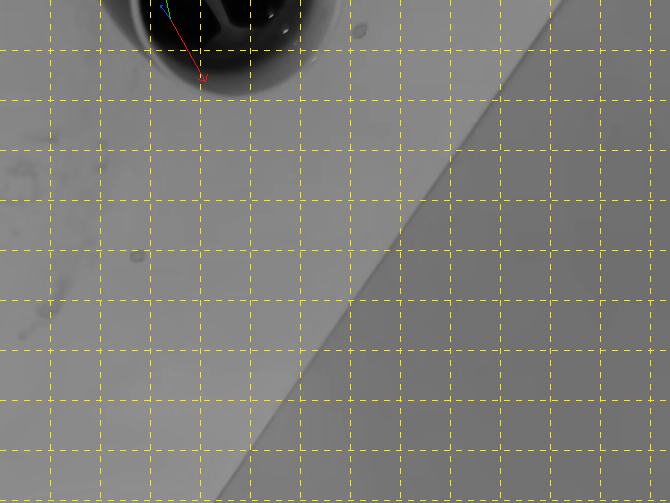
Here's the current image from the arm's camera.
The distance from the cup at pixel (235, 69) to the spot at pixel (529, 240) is 20.4 centimetres.
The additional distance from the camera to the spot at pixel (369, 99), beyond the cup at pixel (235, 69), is 10.9 centimetres.
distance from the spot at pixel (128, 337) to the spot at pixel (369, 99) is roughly 21.5 centimetres
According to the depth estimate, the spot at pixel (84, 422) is 47.9 centimetres from the camera.
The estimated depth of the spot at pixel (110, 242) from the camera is 39.9 centimetres.
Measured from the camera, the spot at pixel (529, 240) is 41.1 centimetres away.
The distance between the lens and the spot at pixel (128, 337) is 44.9 centimetres.
